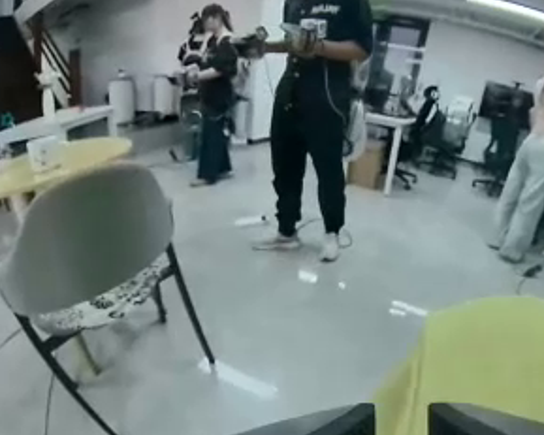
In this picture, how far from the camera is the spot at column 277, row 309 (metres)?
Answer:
It's about 1.329m away.
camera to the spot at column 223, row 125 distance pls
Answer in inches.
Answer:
The depth is 108.9in.
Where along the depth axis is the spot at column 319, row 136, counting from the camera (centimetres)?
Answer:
146.4cm, roughly.
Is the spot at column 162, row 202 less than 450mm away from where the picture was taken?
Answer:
No
